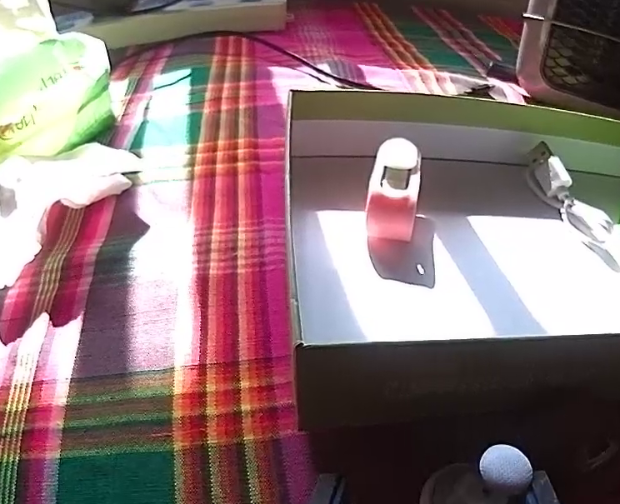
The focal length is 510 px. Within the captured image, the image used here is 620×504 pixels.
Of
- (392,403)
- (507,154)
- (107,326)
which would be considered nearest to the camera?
(392,403)

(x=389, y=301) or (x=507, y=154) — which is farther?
(x=507, y=154)

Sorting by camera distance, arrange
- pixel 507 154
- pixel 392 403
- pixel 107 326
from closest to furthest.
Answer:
pixel 392 403, pixel 107 326, pixel 507 154

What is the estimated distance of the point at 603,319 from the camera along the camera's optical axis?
16.8 cm

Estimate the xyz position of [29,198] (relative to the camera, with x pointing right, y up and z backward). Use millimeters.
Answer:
(-123, 28, -200)

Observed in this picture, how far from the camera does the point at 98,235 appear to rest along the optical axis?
0.204m

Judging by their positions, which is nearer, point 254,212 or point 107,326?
point 107,326

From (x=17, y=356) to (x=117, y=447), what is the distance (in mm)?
58

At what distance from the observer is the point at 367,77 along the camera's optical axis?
0.332 m

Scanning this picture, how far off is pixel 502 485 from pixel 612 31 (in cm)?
30.2

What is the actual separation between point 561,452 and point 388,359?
2.02 inches

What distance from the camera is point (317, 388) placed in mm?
119

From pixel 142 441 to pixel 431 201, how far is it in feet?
0.496

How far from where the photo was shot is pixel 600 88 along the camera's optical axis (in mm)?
292

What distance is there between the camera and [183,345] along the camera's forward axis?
6.34 inches

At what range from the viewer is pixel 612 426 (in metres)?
0.112

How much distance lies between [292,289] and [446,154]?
0.489 ft

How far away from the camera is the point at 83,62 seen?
25.6 centimetres

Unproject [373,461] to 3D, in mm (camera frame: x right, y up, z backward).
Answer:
(16, -57, -130)

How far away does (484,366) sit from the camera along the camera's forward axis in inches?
4.64

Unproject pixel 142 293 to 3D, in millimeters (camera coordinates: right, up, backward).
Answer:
(-61, -13, -178)

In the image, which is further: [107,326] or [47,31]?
[47,31]

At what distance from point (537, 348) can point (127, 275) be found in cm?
14.4
